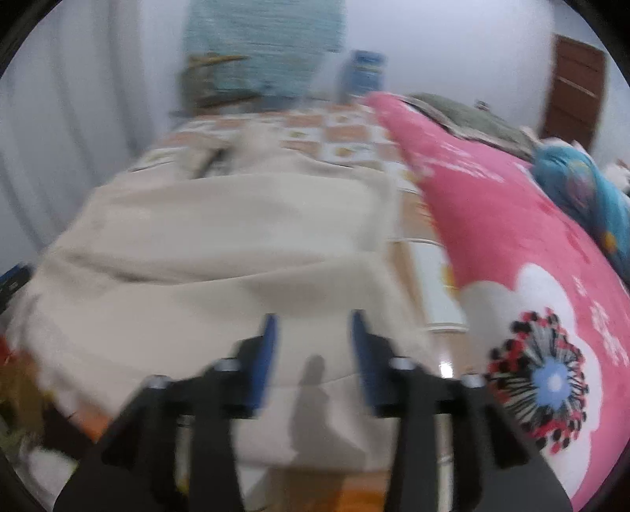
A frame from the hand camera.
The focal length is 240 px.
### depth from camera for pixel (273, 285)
About 16.8 centimeters

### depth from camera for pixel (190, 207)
About 24.1 centimeters

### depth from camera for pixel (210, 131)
About 50.1 centimeters

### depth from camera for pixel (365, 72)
About 138.9 centimeters

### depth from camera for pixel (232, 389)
About 6.9 centimeters

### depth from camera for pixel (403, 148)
About 39.9 centimeters

